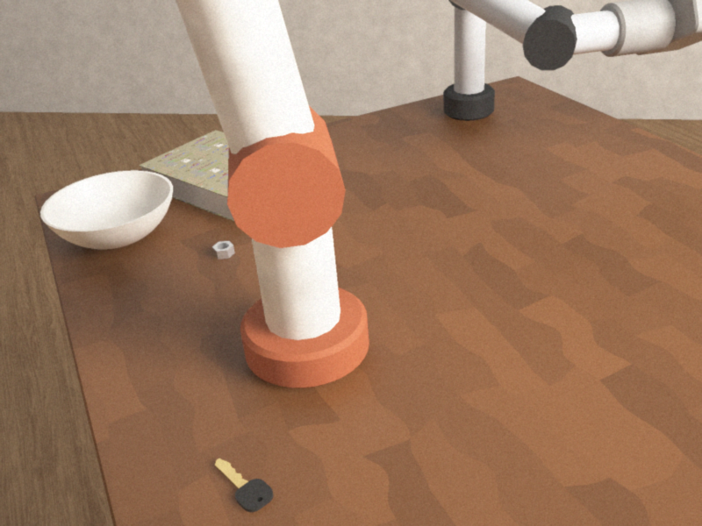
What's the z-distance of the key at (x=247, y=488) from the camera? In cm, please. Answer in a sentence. The key at (x=247, y=488) sits about 50.6 centimetres away.
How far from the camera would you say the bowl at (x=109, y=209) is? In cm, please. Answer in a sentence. Its depth is about 86.3 centimetres.
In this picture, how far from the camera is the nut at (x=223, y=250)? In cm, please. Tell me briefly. Estimated at 76.5 centimetres.
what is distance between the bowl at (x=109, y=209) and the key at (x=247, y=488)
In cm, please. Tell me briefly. Around 46.9 centimetres.
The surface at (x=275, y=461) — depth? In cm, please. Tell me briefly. Looks like 52.9 centimetres.
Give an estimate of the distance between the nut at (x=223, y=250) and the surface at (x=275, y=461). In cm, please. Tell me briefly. Around 29.4 centimetres, point to point.
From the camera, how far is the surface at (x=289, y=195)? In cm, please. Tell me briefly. Maybe 50.6 centimetres.
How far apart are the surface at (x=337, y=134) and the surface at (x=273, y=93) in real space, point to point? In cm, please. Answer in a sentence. I'd say 55.3 centimetres.
